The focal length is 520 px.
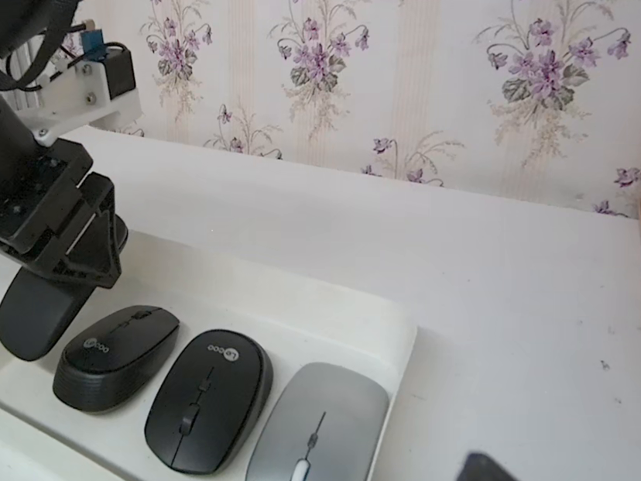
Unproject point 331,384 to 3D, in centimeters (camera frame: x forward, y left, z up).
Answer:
(33.8, -0.2, -8.0)

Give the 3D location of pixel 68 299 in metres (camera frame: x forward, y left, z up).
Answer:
(0.317, 0.164, -0.037)

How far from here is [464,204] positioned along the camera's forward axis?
0.582 metres

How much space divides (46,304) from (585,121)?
0.517 m

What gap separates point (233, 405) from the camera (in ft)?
1.036

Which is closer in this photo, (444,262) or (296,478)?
(296,478)

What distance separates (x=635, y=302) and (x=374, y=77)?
30.8 cm

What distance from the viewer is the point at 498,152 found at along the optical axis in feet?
2.003

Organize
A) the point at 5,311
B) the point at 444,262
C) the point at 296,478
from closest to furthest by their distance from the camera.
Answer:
the point at 296,478 < the point at 5,311 < the point at 444,262

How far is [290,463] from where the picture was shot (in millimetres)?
292

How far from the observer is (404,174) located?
0.652m

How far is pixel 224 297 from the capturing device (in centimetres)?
42.2

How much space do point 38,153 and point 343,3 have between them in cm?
41.6

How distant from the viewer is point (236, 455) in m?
0.313

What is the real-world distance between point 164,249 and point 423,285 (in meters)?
0.215

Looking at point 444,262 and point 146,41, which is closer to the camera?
point 444,262

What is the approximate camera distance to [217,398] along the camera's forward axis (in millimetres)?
316

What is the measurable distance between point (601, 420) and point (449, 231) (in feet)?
0.672

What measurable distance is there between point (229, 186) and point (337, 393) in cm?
32.7

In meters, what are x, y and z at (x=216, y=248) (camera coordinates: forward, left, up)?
(0.494, 0.102, -0.006)

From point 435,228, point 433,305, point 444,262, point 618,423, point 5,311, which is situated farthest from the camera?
point 435,228

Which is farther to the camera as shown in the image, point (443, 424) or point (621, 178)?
point (621, 178)

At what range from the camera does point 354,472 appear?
0.295 metres
